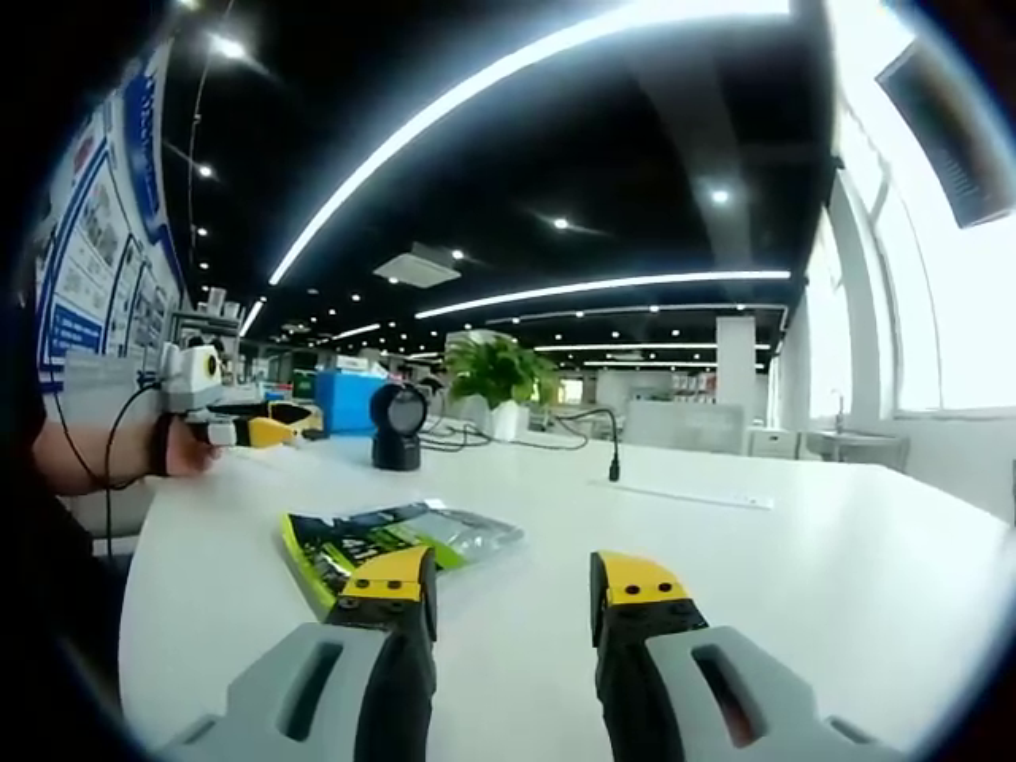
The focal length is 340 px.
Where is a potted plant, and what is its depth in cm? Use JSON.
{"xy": [499, 372], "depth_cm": 96.0}
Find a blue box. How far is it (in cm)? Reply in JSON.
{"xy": [343, 396], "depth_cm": 71.7}
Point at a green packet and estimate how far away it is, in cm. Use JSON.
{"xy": [326, 548], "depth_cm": 17.4}
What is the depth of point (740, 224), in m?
2.574
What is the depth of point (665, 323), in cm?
496.9
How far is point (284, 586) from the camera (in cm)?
13.8
